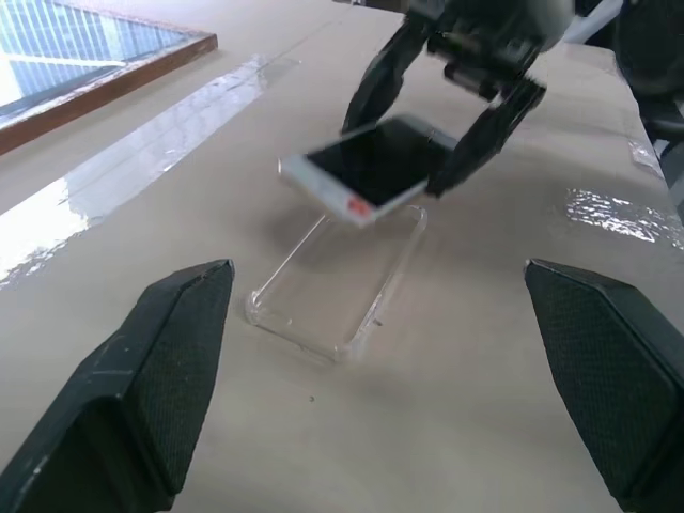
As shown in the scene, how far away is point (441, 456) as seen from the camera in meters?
0.146

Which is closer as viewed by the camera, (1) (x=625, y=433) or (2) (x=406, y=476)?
(1) (x=625, y=433)

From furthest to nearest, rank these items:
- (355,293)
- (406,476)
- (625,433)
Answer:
1. (355,293)
2. (406,476)
3. (625,433)

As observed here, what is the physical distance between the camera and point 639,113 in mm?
413

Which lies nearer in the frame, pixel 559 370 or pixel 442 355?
pixel 559 370

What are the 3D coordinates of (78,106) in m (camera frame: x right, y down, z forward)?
(-0.202, -0.116, 0.318)

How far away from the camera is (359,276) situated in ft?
0.700

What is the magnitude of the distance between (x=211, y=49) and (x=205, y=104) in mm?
142

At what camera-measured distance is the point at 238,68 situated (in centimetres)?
41.3

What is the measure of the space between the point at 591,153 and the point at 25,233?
1.302 feet

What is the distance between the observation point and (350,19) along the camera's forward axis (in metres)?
0.576

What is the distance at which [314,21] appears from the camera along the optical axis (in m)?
0.558

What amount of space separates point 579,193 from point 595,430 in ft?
0.867

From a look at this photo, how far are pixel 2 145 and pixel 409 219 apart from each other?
26.8 centimetres

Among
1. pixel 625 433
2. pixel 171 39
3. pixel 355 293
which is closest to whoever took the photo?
pixel 625 433

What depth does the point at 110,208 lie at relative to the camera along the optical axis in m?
0.238

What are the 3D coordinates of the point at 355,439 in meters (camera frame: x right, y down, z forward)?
(0.005, 0.065, 0.149)

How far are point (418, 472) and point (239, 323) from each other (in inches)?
3.66

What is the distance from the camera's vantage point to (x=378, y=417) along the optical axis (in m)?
0.157

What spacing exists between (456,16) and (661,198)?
8.26 inches

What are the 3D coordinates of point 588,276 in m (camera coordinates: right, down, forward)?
(0.048, 0.004, 0.082)

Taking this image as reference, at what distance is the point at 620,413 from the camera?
66 millimetres

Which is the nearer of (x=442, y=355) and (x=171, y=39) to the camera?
(x=442, y=355)
